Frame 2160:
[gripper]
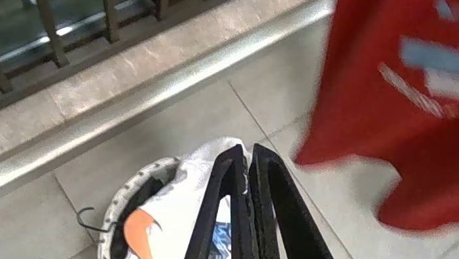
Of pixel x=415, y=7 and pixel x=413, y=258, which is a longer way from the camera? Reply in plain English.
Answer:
Between pixel x=415, y=7 and pixel x=413, y=258, the more distant from the lens is pixel x=413, y=258.
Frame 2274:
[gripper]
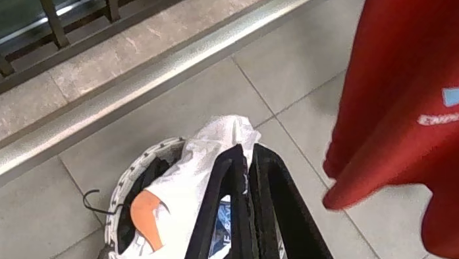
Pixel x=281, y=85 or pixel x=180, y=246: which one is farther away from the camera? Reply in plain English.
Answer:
Ranking pixel x=281, y=85 and pixel x=180, y=246 by depth, the farther comes out as pixel x=281, y=85.
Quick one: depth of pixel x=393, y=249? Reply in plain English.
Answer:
The distance between the camera and pixel x=393, y=249 comes out to 120.1 cm.
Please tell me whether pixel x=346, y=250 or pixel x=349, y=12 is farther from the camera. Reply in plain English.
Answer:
Out of pixel x=346, y=250 and pixel x=349, y=12, the one further from the camera is pixel x=349, y=12.
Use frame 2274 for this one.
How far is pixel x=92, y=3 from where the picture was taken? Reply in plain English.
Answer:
The distance between the camera and pixel x=92, y=3 comes out to 97.3 cm.
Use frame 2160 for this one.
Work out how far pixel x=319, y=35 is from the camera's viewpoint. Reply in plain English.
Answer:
The range from the camera to pixel x=319, y=35 is 148.0 cm.
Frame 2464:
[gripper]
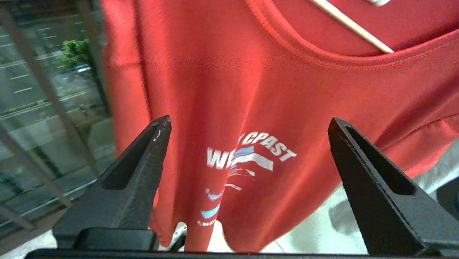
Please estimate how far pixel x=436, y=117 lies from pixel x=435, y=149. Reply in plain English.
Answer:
Measured in 3D, the distance from pixel x=436, y=117 to pixel x=435, y=149 is 4.6 cm.
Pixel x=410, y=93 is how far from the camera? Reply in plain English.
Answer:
Pixel x=410, y=93 lies at roughly 26.0 cm from the camera.
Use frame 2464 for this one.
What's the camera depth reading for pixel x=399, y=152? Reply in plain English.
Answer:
Along the camera's viewing axis, pixel x=399, y=152 is 31.3 cm out.
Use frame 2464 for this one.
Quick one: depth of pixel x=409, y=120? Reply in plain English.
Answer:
Measured from the camera, pixel x=409, y=120 is 28.4 cm away.
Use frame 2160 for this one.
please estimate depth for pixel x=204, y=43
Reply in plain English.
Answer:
The z-distance from the camera to pixel x=204, y=43 is 108.3 cm.
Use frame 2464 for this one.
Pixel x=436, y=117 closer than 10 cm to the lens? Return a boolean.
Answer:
false
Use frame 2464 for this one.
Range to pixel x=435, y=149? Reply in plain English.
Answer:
The depth of pixel x=435, y=149 is 29.3 cm.
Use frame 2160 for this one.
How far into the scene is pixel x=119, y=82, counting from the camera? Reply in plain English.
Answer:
The image puts pixel x=119, y=82 at a depth of 100.4 cm.
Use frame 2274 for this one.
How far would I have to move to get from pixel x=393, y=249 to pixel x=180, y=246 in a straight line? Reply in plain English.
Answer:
The distance from pixel x=393, y=249 to pixel x=180, y=246 is 70.1 cm.
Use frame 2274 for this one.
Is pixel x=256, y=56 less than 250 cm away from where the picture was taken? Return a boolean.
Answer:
true
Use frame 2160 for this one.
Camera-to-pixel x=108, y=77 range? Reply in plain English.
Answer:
As far as I can tell, pixel x=108, y=77 is 100.2 cm from the camera.
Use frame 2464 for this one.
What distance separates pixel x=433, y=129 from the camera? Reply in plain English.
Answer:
Pixel x=433, y=129 lies at roughly 28.4 cm from the camera.
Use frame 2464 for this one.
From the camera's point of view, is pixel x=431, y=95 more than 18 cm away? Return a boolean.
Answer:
true
